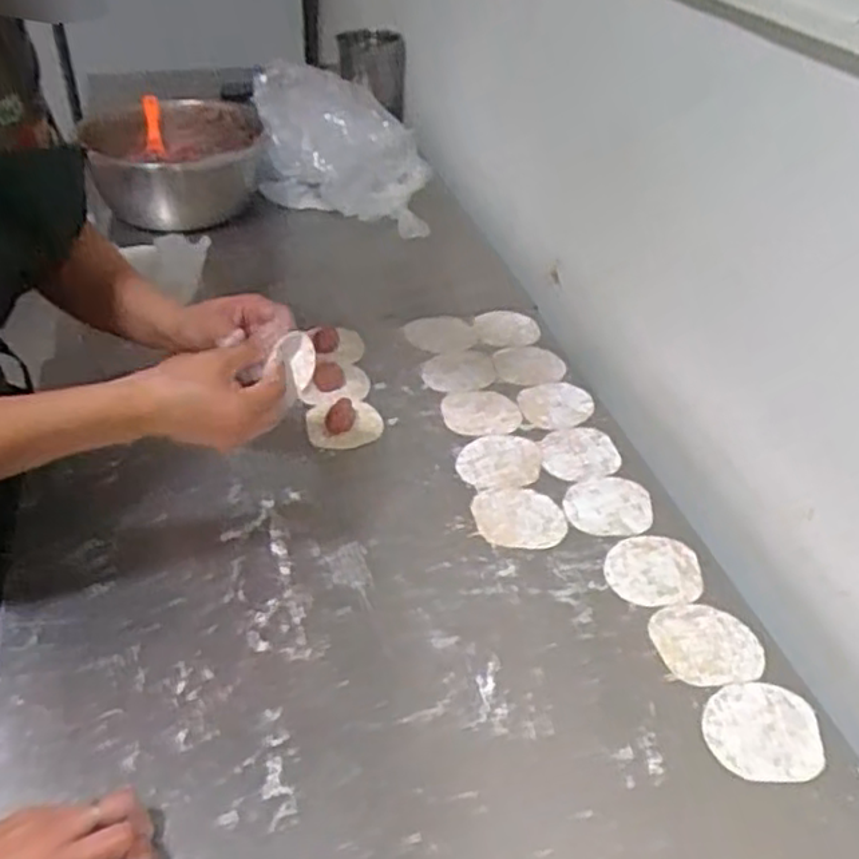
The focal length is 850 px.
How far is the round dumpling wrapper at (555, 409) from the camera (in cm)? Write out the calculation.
Endpoints: (520, 410), (593, 400)
Actual span ≈ 8.3 cm
Apparent span = √((593 − 520)² + (410 − 400)²) = 74 px
Depth = focal length × actual span ÷ apparent span = 850 × 8.3 ÷ 74 = 95.3 cm
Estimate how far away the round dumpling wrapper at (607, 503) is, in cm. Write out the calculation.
Endpoints: (562, 506), (652, 506)
Actual span ≈ 8.7 cm
Apparent span = 652 − 562 = 90 px
Depth = focal length × actual span ÷ apparent span = 850 × 8.7 ÷ 90 = 82.2 cm
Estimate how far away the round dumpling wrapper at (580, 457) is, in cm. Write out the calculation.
Endpoints: (540, 454), (619, 454)
Actual span ≈ 8.2 cm
Apparent span = 619 − 540 = 79 px
Depth = focal length × actual span ÷ apparent span = 850 × 8.2 ÷ 79 = 88.2 cm
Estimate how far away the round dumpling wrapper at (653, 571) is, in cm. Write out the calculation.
Endpoints: (603, 571), (701, 571)
Actual span ≈ 8.8 cm
Apparent span = 701 − 603 = 98 px
Depth = focal length × actual span ÷ apparent span = 850 × 8.8 ÷ 98 = 76.3 cm
